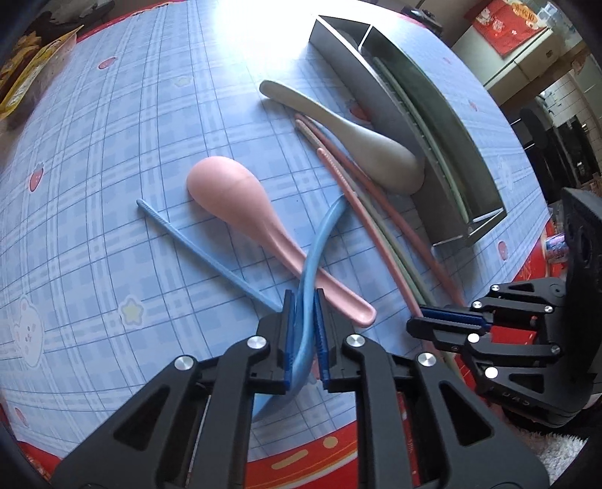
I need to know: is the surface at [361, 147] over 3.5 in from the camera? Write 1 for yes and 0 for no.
1
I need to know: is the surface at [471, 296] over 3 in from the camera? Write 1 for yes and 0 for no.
1
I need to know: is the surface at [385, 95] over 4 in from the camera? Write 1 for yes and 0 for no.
1
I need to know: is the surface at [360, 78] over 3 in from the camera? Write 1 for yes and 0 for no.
1
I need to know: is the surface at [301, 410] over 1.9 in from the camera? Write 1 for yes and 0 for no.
1
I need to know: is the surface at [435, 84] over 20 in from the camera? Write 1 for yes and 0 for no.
0
